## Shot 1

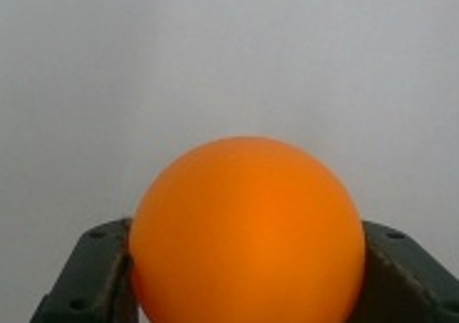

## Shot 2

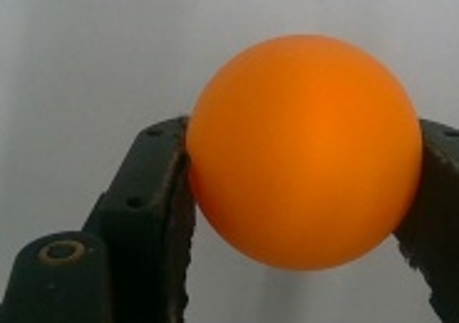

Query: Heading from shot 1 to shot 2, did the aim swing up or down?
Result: Down
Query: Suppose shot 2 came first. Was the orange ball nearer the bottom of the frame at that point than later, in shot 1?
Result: No
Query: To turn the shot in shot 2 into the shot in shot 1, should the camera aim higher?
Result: Yes
